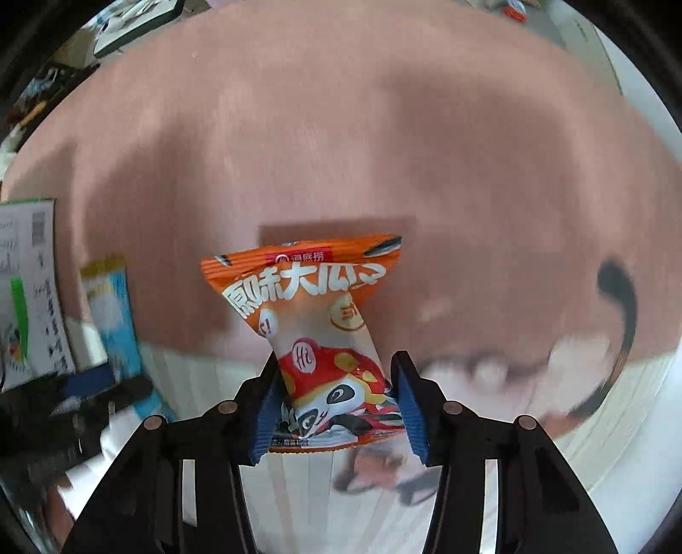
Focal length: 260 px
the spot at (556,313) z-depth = 0.134 meters
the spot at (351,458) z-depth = 0.172 meters
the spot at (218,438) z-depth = 0.065 meters
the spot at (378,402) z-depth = 0.107 meters
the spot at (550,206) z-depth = 0.117 meters
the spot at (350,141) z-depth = 0.115 meters
